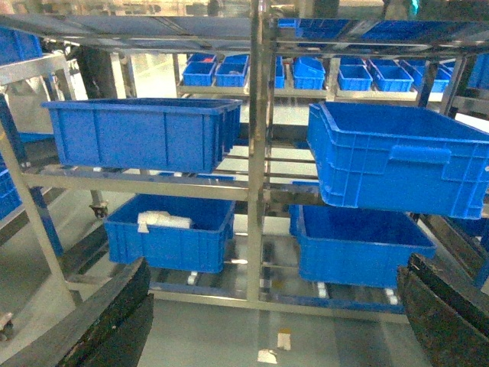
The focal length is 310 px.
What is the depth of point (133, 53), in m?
1.270
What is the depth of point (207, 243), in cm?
103.8
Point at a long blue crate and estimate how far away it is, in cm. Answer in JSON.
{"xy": [141, 134], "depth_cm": 80.9}
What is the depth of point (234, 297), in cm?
99.1
